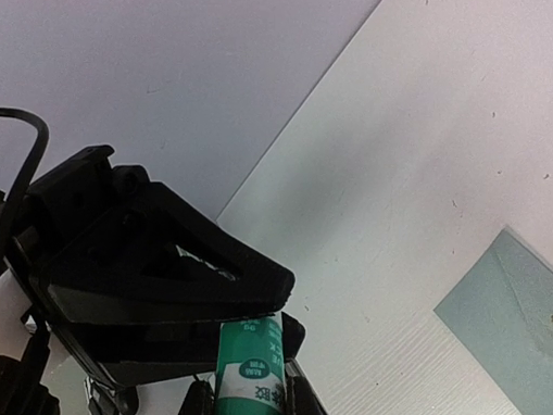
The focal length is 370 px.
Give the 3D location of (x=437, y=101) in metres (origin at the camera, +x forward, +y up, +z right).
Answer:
(0.435, 0.134, 0.206)

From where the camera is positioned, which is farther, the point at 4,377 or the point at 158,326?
the point at 158,326

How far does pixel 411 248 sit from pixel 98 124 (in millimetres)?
442

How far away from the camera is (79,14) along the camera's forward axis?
1.259ft

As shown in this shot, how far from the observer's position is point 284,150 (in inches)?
23.82

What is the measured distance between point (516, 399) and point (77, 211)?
0.376 m

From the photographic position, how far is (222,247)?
12.5 cm

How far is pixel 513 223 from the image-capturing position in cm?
32.9

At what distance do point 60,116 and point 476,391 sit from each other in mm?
597

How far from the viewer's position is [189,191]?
2.010 feet

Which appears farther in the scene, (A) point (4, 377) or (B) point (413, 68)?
(B) point (413, 68)

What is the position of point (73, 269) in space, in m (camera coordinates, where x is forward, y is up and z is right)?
(0.108, -0.020, -0.066)

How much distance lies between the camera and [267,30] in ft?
1.683

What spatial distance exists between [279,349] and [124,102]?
471mm

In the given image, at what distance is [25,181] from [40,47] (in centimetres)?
38.9

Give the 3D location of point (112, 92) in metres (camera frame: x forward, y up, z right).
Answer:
(0.463, 0.159, -0.224)

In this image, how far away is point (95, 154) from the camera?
14.3cm

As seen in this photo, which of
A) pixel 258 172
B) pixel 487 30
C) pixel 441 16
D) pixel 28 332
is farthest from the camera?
pixel 258 172

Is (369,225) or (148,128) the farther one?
(148,128)

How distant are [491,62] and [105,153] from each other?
44.9 centimetres

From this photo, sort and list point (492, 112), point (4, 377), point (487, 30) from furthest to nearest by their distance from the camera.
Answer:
point (487, 30) → point (492, 112) → point (4, 377)

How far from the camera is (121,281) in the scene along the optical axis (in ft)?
0.354

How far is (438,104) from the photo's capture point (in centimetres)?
43.2
